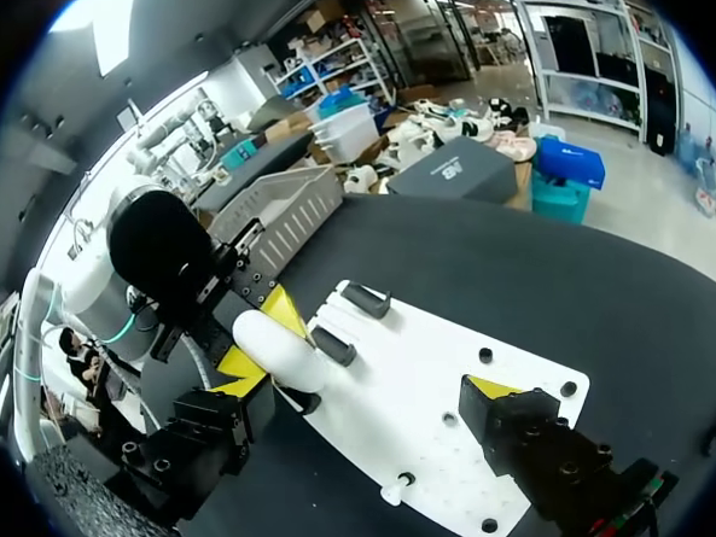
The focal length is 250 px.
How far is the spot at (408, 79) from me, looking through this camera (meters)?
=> That's 2.842m.
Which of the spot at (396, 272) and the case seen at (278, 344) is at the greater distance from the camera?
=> That's the spot at (396, 272).
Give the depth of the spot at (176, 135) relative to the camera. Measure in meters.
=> About 1.458m.
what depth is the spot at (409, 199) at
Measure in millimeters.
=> 400mm from the camera.
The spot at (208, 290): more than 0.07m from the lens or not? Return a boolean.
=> true
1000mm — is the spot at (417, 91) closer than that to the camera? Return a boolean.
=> false
